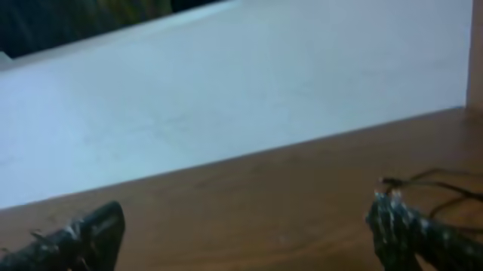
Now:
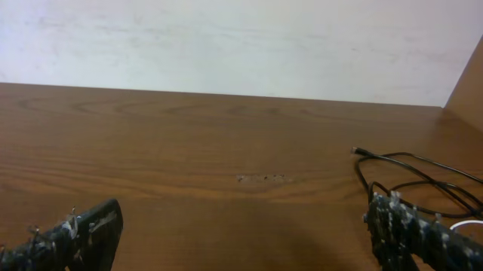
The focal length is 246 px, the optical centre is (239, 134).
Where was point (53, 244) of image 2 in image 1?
on the gripper
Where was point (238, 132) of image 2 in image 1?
[267, 190]
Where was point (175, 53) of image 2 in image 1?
[195, 132]
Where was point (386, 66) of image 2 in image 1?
[389, 87]
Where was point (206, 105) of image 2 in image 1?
[233, 170]
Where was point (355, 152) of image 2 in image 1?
[383, 182]
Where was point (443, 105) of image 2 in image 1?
[464, 104]
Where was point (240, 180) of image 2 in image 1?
[278, 240]
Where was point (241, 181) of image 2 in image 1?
[279, 241]
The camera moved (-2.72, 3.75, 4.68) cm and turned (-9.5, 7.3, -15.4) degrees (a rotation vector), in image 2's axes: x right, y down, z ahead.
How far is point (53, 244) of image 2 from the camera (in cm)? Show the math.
In image 1: it moves with the camera, so can't triangulate
Depth ≈ 6.7 cm
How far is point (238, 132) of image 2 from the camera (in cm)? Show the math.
In image 1: (267, 190)
Lens distortion: small
Without the rotation = (267, 190) rotated by (9.5, -7.3, 15.4) degrees = (225, 150)
Shift in y = 150 - 132 = 18 px
Pixels from centre = 150 - 134 = 16 px
Depth = (focal length × move down - pixels from centre × move ahead) / shift = (246 × 3.75 - 16 × 4.68) / 18 = (922.5 - 74.88) / 18 = 847.62 / 18 = 47.1 cm
